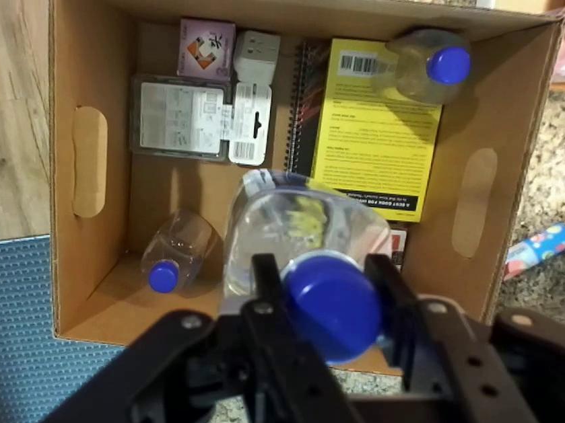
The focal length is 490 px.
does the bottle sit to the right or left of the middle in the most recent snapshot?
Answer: left
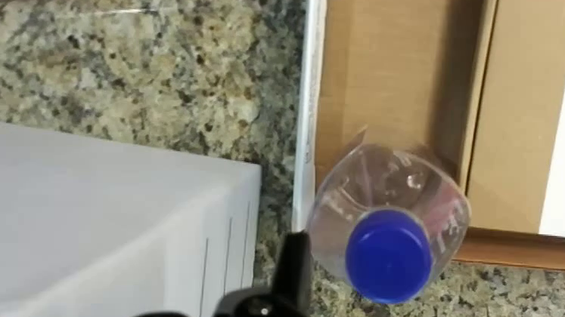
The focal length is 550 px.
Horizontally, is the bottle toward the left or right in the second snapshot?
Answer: right
